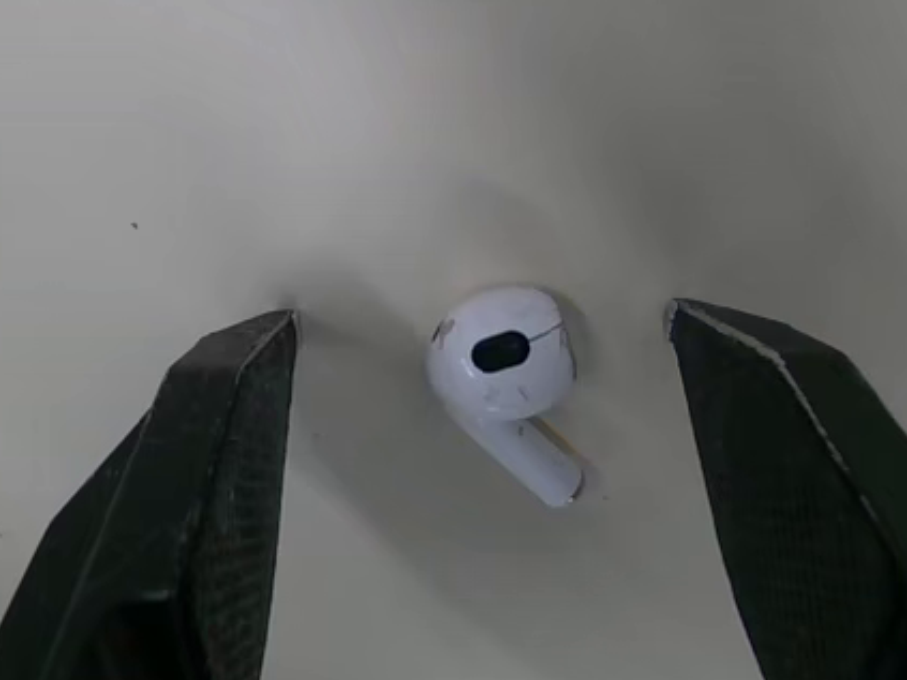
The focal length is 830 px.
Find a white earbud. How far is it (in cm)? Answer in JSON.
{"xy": [502, 365], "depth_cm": 9.8}
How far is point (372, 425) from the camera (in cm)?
10.7
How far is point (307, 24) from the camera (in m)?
0.09
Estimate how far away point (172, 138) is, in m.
0.10
